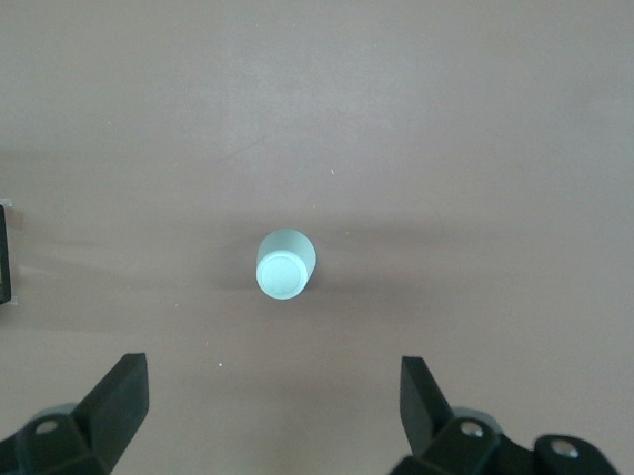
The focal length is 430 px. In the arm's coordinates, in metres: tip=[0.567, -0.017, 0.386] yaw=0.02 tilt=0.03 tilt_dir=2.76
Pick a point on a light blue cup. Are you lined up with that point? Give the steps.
Light blue cup: at (285, 255)
Spot straight below the gripper: (304, 225)
Error right in the image ≈ -0.019 m
Error up in the image ≈ -0.022 m
Image right, in the arm's axes = (cos(yaw), sin(yaw)) = (cos(0.02), sin(0.02)) = (1.000, 0.020)
Image up, in the arm's axes = (-sin(yaw), cos(yaw)) = (-0.020, 1.000)
Move = error right * image right + error up * image up = -0.019 * (1.000, 0.020) + (-0.022) * (-0.020, 1.000) = (-0.019, -0.022) m
Target = tip + move = (0.567, -0.017) + (-0.019, -0.022) = (0.548, -0.039) m
Length of the move = sqrt((-0.019)^2 + (-0.022)^2) = 0.029 m
Lined up (within 0.02 m)? 0.029 >= 0.02, so no
